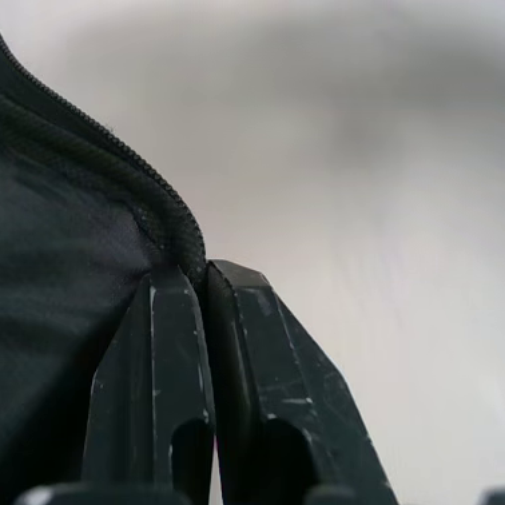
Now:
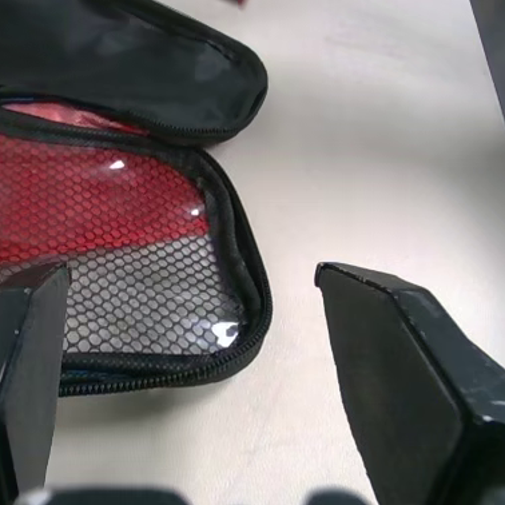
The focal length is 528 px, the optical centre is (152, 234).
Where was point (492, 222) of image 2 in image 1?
out of view
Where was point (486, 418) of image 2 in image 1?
on the gripper
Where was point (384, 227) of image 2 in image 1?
[447, 403]
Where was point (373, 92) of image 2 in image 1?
[436, 143]
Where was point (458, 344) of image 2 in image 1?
on the gripper
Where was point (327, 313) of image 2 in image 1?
on the gripper
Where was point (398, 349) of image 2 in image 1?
on the gripper
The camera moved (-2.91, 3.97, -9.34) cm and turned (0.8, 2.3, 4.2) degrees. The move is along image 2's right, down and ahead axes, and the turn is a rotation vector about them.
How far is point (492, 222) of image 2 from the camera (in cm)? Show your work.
Match in image 1: out of view, so can't triangulate
Depth by eye ≈ 22.3 cm
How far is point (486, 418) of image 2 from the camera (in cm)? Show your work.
Match in image 1: it moves with the camera, so can't triangulate
Depth by eye ≈ 5.9 cm
